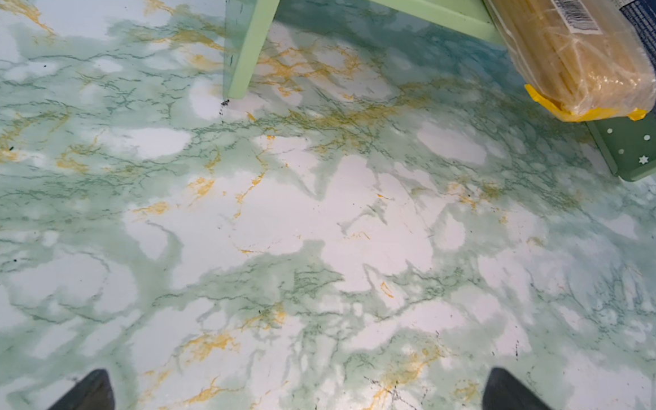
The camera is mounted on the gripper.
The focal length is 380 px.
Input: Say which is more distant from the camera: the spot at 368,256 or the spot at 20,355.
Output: The spot at 368,256
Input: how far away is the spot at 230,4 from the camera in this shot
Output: 30.1 cm
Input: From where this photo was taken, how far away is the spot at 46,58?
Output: 23.2 cm
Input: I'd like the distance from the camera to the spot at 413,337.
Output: 27.6 cm
